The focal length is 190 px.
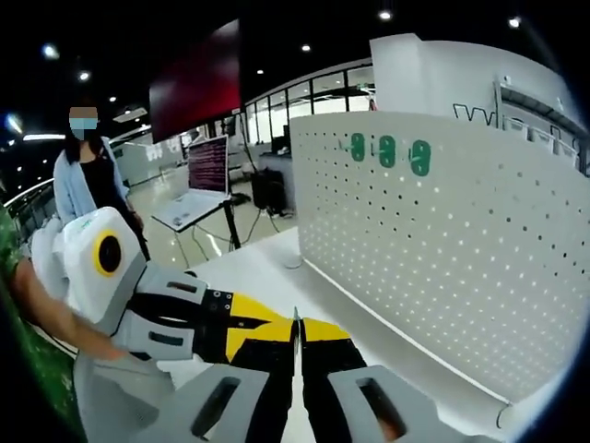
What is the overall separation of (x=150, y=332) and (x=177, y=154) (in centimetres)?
621.1

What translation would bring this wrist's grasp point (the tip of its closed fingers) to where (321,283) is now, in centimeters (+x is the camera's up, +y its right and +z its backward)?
(-8.0, 4.5, -33.4)

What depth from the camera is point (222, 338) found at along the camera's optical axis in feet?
0.346

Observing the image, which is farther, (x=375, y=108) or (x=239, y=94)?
(x=375, y=108)

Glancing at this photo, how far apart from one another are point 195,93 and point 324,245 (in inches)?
25.87

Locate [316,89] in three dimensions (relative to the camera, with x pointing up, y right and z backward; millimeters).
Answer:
(3170, 423, -3598)

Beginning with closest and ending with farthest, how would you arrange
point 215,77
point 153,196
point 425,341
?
point 425,341
point 215,77
point 153,196

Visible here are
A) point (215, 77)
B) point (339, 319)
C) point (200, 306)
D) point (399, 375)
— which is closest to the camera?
point (200, 306)

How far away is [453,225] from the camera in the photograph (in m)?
0.183

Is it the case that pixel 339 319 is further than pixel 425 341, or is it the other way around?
pixel 339 319

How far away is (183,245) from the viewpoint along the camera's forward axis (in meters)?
2.315

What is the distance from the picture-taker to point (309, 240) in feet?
1.605

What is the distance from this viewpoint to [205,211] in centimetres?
64.8

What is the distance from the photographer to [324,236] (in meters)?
0.426

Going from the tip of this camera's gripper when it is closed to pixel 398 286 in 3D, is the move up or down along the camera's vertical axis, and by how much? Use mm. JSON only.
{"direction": "down", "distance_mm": 42}

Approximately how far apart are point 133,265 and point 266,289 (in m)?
0.376

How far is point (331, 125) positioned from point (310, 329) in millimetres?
309

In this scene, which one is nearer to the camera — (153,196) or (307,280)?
(307,280)

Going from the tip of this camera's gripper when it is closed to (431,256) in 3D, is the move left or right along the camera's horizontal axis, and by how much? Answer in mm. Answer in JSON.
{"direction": "right", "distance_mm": 173}

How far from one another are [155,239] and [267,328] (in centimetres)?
326.2

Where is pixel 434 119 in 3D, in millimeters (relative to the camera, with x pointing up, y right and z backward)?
(125, 156, -156)

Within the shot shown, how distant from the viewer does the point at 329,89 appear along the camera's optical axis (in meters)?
3.344

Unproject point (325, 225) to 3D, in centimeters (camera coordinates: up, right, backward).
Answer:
(0.6, 5.9, -41.1)

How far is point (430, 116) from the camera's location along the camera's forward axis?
159mm

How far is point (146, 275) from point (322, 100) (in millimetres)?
4596

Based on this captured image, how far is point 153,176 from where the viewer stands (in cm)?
453.8

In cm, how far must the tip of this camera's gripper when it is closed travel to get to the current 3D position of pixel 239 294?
5.6
